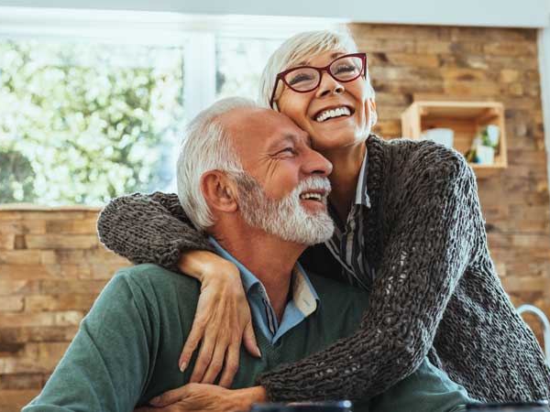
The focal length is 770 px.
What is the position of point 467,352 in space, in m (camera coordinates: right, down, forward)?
(0.39, 0.30, 1.56)

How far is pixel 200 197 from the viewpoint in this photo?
1.58m

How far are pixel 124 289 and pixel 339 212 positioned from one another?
0.57 metres

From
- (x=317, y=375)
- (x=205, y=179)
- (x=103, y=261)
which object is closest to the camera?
(x=317, y=375)

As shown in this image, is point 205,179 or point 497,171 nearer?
point 205,179

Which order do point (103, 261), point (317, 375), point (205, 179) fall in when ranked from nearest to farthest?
point (317, 375) < point (205, 179) < point (103, 261)

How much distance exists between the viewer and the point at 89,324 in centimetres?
129

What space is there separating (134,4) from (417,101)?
5.32 feet

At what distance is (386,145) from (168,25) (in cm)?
280

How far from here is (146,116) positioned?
4.22 m

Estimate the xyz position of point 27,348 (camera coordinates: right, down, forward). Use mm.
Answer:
(-1212, 697, 3733)

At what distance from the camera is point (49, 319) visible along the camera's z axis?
3766mm

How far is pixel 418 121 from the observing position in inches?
157

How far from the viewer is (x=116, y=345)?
1258 mm

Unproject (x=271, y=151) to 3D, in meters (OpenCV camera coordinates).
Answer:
(-0.01, -0.11, 1.56)

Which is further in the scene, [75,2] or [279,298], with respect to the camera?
[75,2]

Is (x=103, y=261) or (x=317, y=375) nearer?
(x=317, y=375)

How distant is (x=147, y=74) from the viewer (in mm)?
4256

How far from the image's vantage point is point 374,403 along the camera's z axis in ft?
4.91

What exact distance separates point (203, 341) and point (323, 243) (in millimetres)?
470

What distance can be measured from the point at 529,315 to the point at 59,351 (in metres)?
2.47

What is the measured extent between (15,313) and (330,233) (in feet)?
8.75

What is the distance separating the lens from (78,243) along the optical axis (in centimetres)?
384
